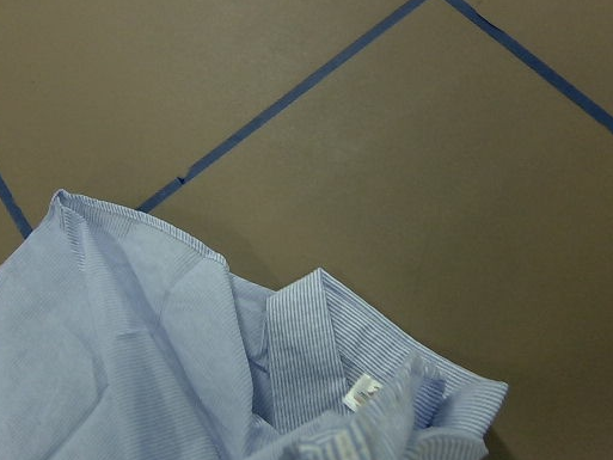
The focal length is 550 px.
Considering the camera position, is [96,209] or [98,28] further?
[98,28]

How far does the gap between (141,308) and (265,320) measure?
3.71 inches

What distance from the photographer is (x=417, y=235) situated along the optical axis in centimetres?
39.1

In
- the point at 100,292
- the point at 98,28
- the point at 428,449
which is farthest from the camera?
the point at 98,28

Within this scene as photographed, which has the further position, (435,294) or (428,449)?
(435,294)

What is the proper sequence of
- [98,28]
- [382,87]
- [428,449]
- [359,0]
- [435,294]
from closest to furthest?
1. [428,449]
2. [435,294]
3. [382,87]
4. [359,0]
5. [98,28]

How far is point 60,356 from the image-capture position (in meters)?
0.40

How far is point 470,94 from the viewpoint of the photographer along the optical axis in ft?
1.39

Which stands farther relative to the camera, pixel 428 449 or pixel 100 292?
pixel 100 292

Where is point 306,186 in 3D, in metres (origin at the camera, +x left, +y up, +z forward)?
(0.000, 0.033, 0.419)

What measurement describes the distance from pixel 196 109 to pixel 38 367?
236 mm

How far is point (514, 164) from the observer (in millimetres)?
398

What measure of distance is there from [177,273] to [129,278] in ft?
0.12

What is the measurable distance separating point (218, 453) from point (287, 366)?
0.07 m

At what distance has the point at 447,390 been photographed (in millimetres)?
345

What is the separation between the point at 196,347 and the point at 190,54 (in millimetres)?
258

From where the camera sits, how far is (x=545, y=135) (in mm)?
401

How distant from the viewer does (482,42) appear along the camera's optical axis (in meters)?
0.44

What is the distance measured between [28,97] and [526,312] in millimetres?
458

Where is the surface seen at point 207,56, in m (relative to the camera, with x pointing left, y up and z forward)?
(0.086, 0.151, 0.480)

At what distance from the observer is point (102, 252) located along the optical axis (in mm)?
421

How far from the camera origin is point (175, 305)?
15.60 inches

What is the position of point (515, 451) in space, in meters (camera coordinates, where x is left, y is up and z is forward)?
(-0.125, -0.133, 0.334)
